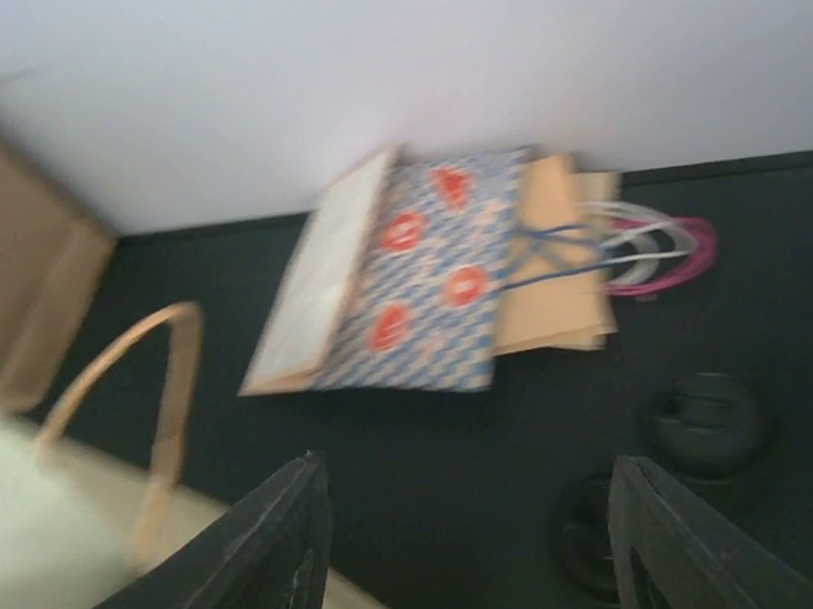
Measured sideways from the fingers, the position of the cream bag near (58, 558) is 236 millimetres to the left.
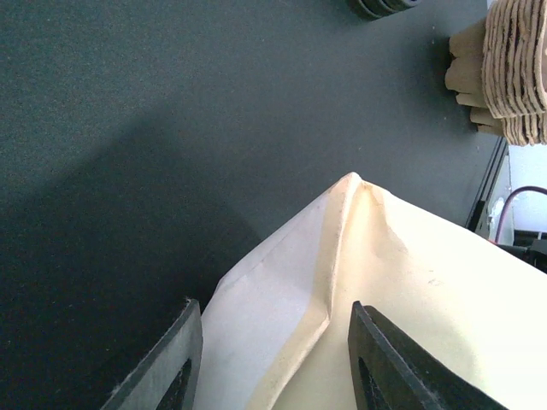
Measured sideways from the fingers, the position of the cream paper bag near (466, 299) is 56 millimetres to the right.
